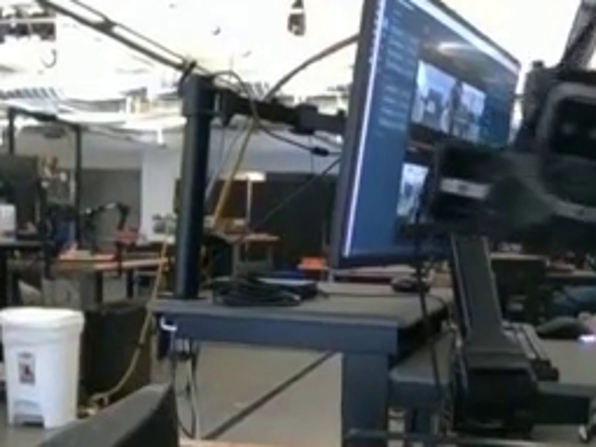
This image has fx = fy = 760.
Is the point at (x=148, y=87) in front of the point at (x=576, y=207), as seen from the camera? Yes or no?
no
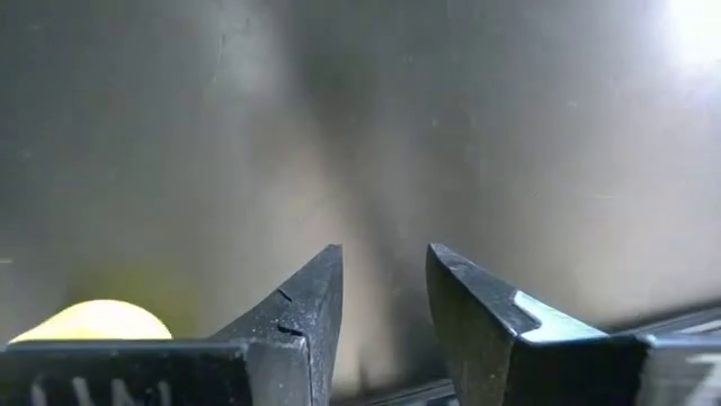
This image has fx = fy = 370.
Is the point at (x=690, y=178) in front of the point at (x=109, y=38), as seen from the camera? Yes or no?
no
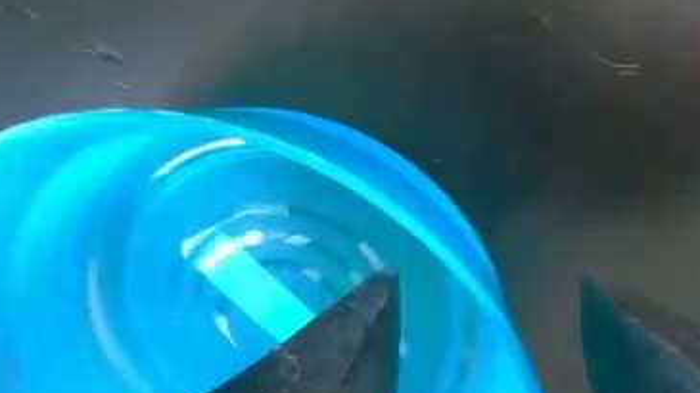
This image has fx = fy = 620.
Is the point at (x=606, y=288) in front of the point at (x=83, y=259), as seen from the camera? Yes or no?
yes
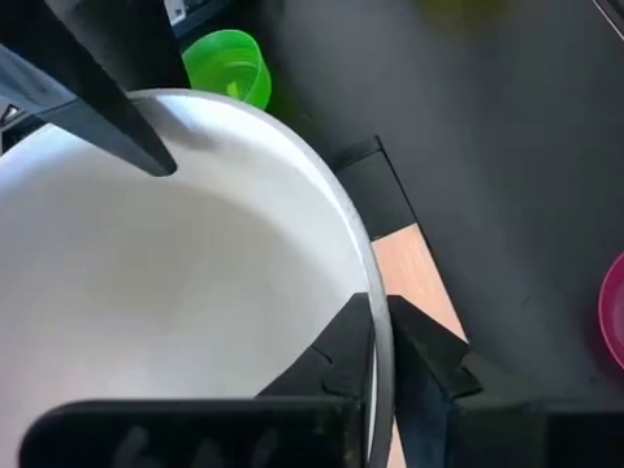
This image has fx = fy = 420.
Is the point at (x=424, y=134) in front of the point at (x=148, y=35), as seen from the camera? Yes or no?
no
